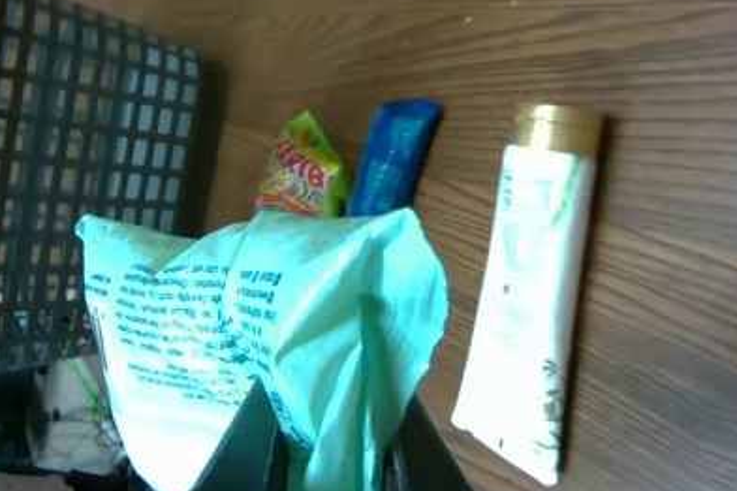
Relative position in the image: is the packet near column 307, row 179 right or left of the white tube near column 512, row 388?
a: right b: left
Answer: b
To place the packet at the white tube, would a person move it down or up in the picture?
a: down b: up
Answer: a
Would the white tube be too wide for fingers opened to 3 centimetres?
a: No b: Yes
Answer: b
